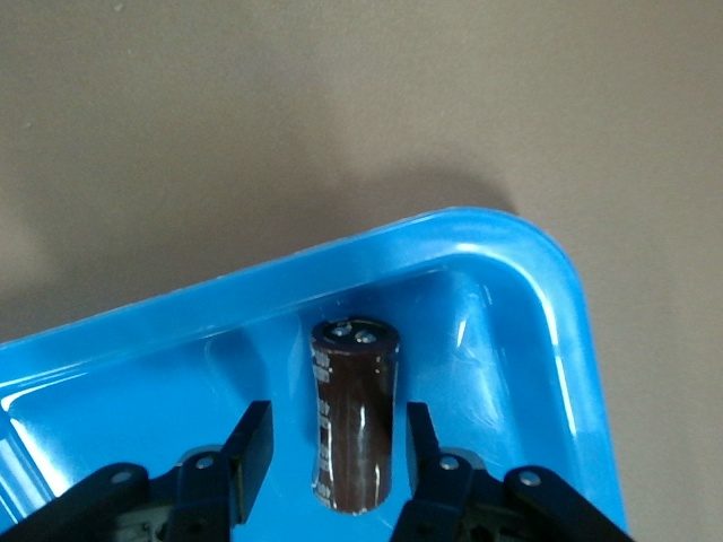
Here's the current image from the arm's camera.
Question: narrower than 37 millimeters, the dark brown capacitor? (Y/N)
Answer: Y

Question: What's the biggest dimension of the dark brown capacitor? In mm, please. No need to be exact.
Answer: 66 millimeters

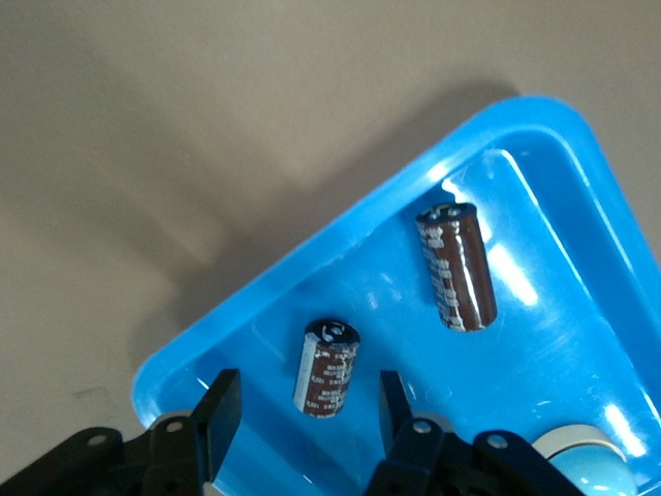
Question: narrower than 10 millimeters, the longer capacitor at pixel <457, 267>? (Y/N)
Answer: N

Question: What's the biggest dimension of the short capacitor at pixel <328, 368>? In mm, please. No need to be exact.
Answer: 54 millimeters

